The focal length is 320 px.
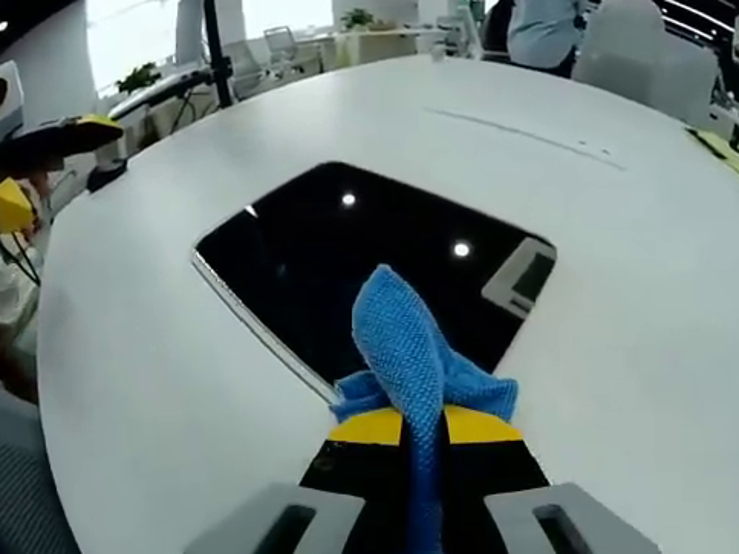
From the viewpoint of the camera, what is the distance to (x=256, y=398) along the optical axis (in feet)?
0.479

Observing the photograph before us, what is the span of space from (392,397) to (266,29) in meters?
4.472

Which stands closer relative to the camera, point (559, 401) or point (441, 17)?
point (559, 401)

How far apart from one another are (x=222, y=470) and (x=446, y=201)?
0.228m

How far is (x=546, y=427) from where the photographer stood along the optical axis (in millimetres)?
117

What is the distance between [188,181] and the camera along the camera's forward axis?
340mm

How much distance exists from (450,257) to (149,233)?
0.939ft

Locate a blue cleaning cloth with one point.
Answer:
(410,364)

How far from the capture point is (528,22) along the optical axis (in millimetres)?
1197

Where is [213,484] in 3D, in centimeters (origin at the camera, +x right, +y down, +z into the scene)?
(-7.5, 9.6, 11.4)

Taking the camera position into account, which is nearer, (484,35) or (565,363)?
(565,363)

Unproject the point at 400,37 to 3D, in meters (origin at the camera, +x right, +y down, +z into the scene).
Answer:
(0.300, -3.047, 3.280)

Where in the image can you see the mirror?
(343, 265)

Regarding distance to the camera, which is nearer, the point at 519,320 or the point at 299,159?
the point at 519,320

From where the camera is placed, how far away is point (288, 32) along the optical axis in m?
3.178

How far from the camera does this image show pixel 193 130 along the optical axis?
52.3 centimetres

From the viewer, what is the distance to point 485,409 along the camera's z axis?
10.9 cm

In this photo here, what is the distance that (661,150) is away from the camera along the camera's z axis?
31.9 centimetres

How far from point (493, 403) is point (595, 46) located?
3.658 feet
